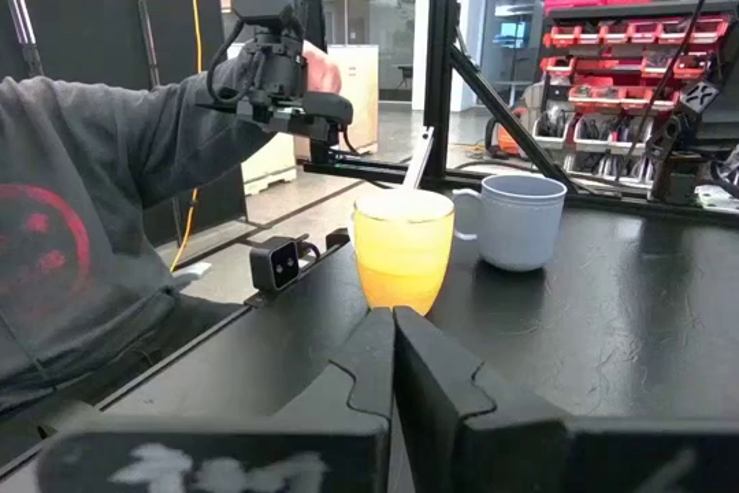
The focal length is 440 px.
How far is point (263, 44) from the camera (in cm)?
39.6
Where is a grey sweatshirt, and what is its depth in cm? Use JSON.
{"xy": [30, 234], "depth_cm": 52.2}
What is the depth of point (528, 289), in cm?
45.1
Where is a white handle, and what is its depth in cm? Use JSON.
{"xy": [418, 160], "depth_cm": 72.3}
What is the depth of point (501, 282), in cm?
46.4
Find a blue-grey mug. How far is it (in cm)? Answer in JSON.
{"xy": [519, 218], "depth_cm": 44.7}
